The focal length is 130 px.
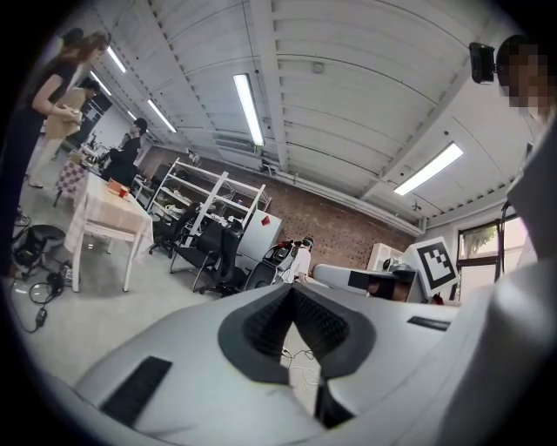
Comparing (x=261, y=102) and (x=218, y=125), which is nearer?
(x=261, y=102)

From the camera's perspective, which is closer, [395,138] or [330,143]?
[395,138]

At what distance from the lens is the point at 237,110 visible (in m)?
1.670

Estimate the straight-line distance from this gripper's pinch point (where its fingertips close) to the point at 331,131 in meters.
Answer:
2.064

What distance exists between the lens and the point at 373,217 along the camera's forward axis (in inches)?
103.68

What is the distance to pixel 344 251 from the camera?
2505 mm

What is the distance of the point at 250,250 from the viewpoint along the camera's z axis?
2040 millimetres

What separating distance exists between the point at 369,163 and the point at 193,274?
322.7 cm

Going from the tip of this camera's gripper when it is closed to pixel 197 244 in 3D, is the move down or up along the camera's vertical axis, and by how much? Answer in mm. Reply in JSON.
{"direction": "down", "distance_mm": 307}

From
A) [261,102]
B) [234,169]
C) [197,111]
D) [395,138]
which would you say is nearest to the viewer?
[395,138]

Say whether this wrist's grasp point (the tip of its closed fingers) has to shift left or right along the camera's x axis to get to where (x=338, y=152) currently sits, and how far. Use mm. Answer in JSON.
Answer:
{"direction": "right", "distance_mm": 832}

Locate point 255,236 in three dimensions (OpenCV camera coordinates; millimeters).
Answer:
(-481, 264, 2093)

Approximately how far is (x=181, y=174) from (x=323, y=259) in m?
3.727

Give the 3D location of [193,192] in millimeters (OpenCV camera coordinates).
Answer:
(-2215, -663, 2778)

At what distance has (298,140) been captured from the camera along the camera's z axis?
6.497ft

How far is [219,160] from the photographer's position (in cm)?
307.6

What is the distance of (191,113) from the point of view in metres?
1.858

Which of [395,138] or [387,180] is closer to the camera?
[395,138]

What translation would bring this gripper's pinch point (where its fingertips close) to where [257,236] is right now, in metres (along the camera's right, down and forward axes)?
(-0.460, 0.210, 1.982)

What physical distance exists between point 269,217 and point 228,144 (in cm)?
176.3

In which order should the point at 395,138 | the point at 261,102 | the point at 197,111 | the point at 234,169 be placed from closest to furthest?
the point at 395,138
the point at 261,102
the point at 197,111
the point at 234,169

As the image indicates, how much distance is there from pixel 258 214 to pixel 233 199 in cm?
100.7

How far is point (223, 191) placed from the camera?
2846mm

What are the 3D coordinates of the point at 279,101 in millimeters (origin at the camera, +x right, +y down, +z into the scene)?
(-69, -1545, 1364)

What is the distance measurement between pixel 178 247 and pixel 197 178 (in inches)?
90.04

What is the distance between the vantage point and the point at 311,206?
276.4 cm

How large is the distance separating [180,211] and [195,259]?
159.8 centimetres
